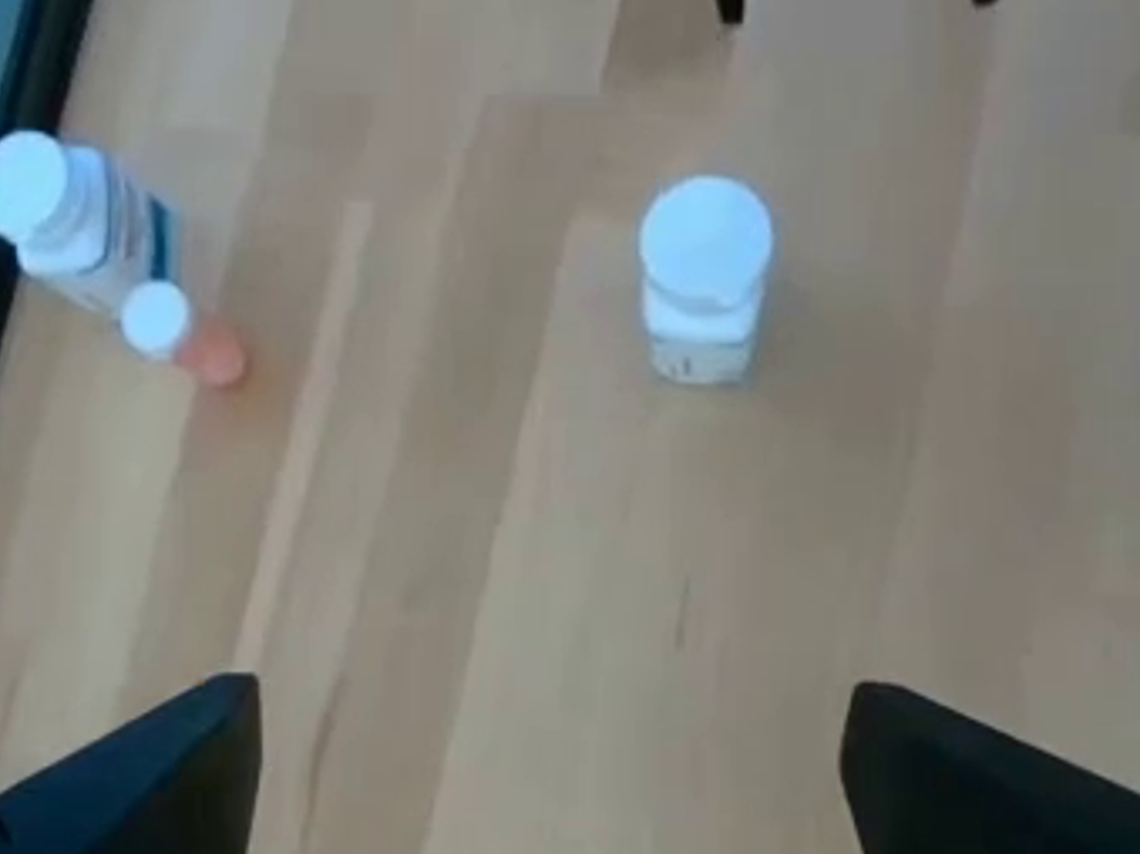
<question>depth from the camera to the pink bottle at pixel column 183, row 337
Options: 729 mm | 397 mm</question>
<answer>397 mm</answer>
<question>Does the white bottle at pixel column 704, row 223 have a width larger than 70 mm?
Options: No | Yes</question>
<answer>No</answer>
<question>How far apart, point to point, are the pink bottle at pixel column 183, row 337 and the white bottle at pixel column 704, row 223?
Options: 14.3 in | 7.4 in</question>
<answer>7.4 in</answer>
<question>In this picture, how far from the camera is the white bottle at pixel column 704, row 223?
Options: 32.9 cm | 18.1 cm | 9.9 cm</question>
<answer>32.9 cm</answer>
